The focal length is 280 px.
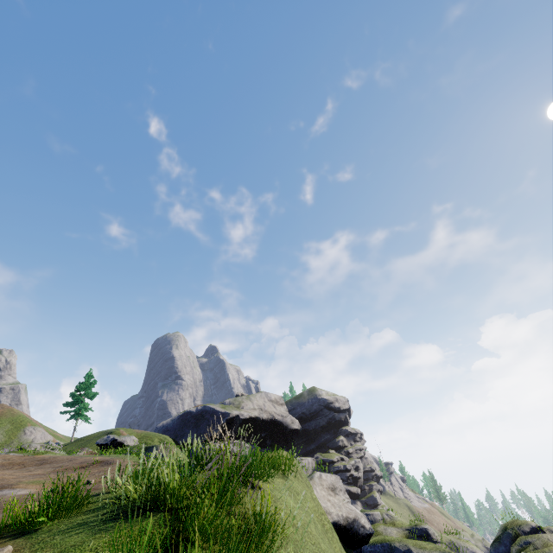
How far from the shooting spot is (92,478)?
11320 millimetres

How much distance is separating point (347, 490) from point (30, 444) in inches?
2066

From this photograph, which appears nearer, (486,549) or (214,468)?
(214,468)

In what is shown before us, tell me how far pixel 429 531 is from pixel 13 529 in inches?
884

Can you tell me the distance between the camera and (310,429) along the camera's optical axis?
62688mm

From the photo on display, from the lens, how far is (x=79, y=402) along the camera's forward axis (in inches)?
1582

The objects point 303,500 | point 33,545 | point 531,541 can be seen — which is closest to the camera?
point 33,545

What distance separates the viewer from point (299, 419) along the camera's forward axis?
205 ft

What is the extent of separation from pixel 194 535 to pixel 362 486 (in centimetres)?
7169

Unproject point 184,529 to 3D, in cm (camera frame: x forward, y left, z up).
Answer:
(392, 131, -359)

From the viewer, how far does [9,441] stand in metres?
45.3

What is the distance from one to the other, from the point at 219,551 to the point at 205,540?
2.96ft

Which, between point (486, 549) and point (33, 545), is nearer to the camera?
point (33, 545)

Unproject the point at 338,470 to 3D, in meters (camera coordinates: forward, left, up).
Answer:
(53.06, -11.86, -37.23)

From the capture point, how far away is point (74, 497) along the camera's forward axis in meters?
5.36

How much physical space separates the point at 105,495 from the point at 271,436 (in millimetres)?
55679

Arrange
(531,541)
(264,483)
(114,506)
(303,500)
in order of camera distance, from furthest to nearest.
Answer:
(531,541) > (303,500) > (264,483) > (114,506)

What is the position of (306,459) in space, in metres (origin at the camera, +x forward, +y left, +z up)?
(51.97, -5.60, -34.35)

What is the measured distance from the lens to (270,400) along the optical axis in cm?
5856

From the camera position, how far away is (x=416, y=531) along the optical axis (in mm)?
16391

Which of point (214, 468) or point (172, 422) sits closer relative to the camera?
point (214, 468)

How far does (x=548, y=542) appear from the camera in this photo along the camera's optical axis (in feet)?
54.1

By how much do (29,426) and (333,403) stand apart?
196 feet
